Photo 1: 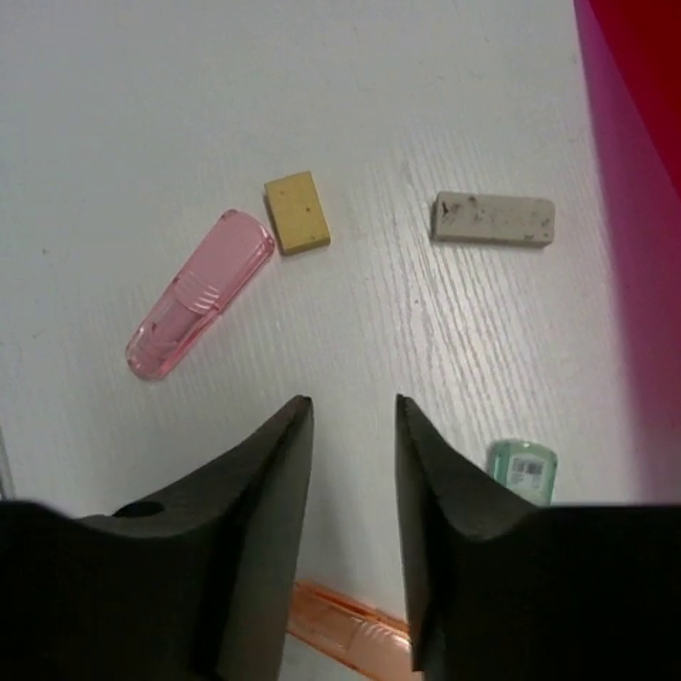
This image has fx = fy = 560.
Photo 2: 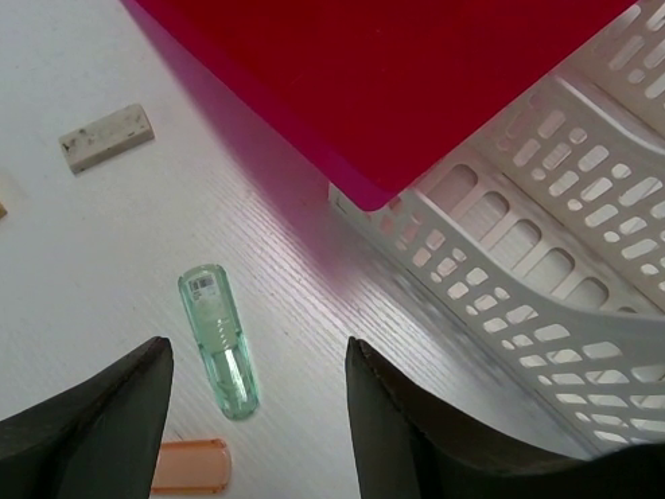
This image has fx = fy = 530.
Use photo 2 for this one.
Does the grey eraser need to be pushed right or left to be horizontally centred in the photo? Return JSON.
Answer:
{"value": "right"}
